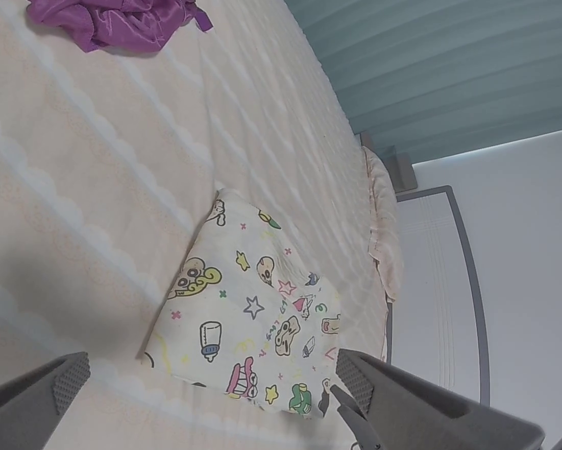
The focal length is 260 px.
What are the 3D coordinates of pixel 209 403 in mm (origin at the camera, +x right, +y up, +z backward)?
(-62, -180, -226)

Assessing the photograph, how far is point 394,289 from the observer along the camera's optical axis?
50.27 inches

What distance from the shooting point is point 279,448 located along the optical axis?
32.1cm

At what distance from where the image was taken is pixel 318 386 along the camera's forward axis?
1.072 feet

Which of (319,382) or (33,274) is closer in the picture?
(33,274)

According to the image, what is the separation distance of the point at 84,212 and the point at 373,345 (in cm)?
103.3

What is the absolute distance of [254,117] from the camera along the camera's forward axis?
16.46 inches

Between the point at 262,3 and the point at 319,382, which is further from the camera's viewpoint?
the point at 262,3

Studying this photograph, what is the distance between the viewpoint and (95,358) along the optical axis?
0.140 meters

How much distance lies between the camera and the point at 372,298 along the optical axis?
3.317 feet

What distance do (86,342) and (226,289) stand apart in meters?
0.123

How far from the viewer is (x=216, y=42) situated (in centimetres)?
36.6

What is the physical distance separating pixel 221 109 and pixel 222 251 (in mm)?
211

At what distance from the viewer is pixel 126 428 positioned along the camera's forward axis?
5.77 inches

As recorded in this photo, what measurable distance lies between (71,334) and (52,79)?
7.73 inches

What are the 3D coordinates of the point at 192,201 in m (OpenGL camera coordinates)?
(-0.089, 0.024, -0.258)

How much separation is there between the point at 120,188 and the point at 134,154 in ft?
0.126

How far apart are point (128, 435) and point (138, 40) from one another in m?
0.350

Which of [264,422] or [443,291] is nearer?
[264,422]

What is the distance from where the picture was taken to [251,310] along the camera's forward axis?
0.818ft

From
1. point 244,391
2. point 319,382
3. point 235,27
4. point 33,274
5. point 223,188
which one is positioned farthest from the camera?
point 235,27

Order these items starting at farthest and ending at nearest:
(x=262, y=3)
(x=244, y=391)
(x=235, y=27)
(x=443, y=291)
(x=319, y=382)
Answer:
(x=443, y=291)
(x=262, y=3)
(x=235, y=27)
(x=319, y=382)
(x=244, y=391)

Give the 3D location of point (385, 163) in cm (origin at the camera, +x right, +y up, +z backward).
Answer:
(74.6, 42.6, -185.0)
